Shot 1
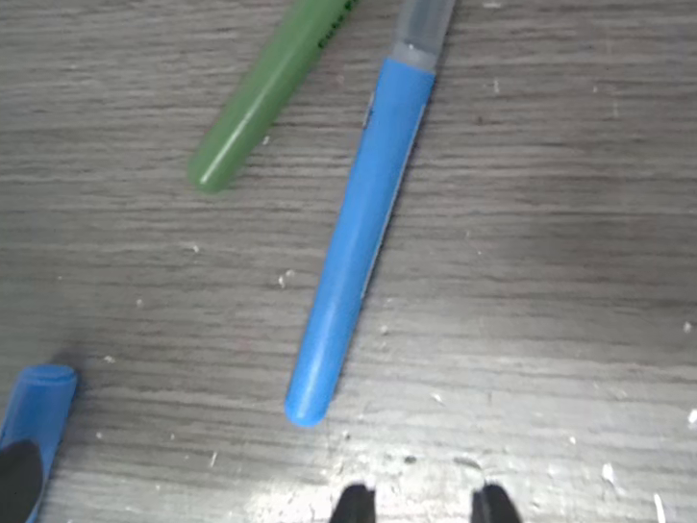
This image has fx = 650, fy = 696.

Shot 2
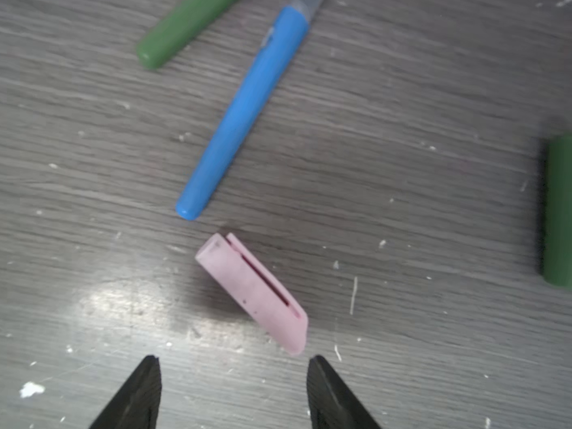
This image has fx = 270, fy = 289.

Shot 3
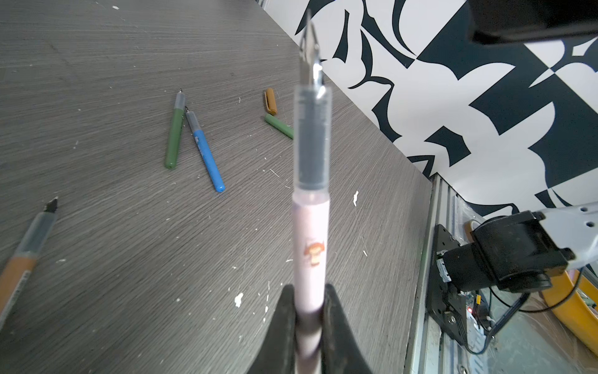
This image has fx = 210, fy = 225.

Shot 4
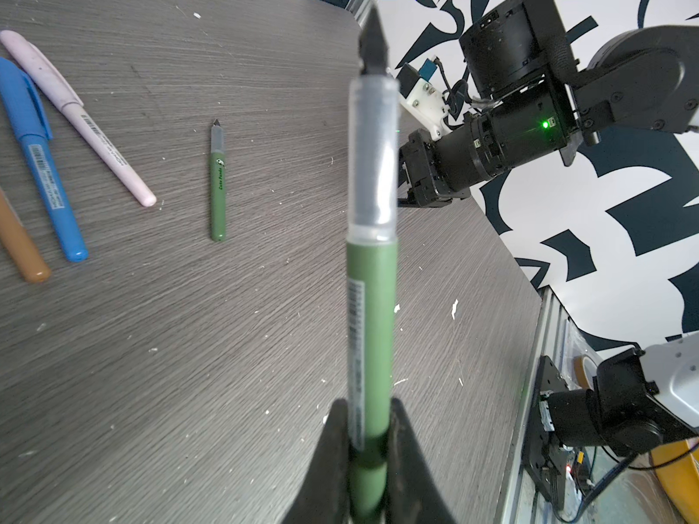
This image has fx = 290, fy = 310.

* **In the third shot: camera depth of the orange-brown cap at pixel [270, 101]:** 37.3 cm
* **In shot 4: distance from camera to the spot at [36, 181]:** 18.9 cm
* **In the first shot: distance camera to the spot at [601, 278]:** 13.3 cm
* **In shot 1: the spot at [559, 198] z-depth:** 13.3 cm
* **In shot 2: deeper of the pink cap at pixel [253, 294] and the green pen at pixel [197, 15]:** the pink cap
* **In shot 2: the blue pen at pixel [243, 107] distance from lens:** 9.9 cm
